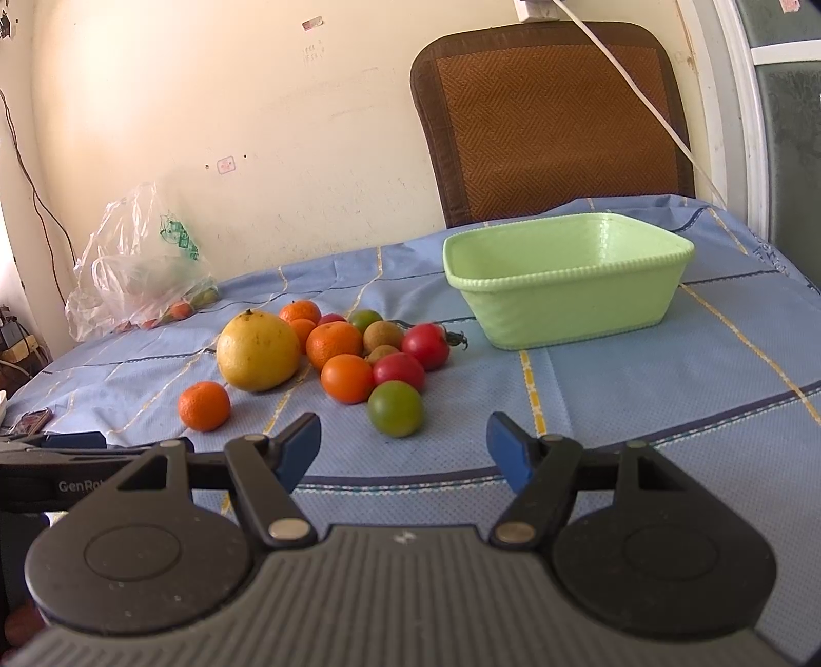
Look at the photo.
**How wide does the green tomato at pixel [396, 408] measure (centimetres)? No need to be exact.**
3 cm

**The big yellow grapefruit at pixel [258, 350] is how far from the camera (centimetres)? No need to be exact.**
25 cm

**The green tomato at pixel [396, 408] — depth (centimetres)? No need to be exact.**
19 cm

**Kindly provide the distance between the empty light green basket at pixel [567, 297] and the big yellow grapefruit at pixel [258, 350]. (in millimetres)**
200 mm

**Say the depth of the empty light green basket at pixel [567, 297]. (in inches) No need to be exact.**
8 in

